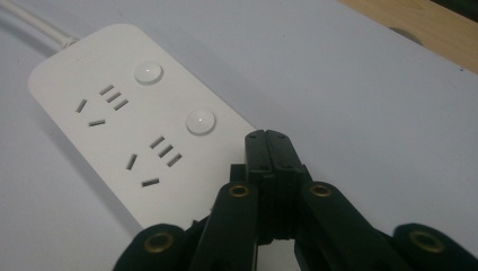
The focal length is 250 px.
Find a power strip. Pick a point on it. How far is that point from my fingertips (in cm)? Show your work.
Where the fingertips would meet: pixel (258, 149), depth ≈ 11.2 cm
Power strip: pixel (130, 130), depth ≈ 11.8 cm
Forward = object depth − fingertip depth = 11.8 − 11.2 = 0.6 cm
Right of the fingertips ≈ -6.1 cm
Down from the fingertips ≈ -0.9 cm
Straight-line distance = √(forward² + right² + down²) = √(0.6² + (-6.1)² + (-0.9)²) = 6.2 cm
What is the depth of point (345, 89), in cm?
17.6
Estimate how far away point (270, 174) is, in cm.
7.2
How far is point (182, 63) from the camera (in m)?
0.175
